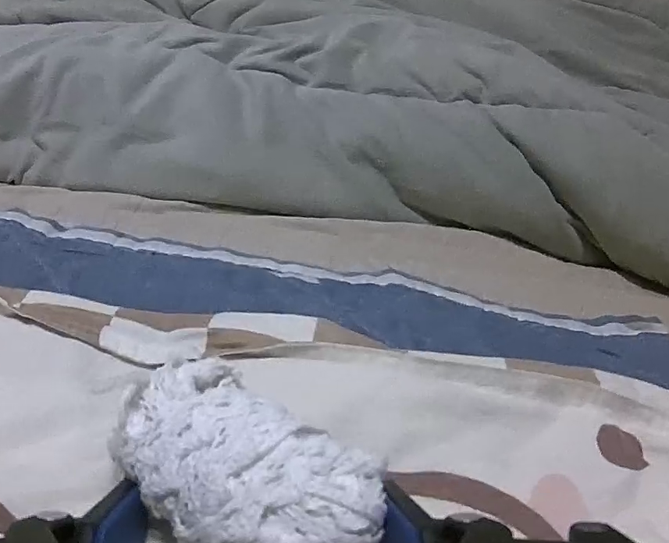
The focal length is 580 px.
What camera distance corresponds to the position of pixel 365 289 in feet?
0.971

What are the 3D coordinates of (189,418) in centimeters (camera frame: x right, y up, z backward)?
(-3.6, -3.6, -13.9)

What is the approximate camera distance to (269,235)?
0.354 m

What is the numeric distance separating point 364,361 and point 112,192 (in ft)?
0.833

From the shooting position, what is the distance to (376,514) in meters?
0.127

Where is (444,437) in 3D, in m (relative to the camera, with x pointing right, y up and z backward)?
(0.038, -0.055, -0.189)

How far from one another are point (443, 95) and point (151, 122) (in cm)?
21.5

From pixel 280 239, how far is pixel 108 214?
0.106 metres

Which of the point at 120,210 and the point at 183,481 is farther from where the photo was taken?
the point at 120,210

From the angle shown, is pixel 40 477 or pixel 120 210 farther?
pixel 120 210

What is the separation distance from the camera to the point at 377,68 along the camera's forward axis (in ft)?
1.404

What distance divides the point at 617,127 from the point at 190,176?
1.146 ft

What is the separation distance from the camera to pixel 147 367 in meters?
0.194

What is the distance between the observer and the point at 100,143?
0.384m

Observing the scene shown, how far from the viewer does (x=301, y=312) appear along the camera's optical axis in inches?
10.14

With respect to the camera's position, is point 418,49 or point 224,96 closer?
point 224,96

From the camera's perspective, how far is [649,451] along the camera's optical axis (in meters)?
0.197

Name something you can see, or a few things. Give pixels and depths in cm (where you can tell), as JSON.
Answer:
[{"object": "rumpled grey duvet", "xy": [250, 65], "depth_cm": 41.8}, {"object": "blue band", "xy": [172, 267]}, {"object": "white yarn ball", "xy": [254, 485], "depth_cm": 12.6}]
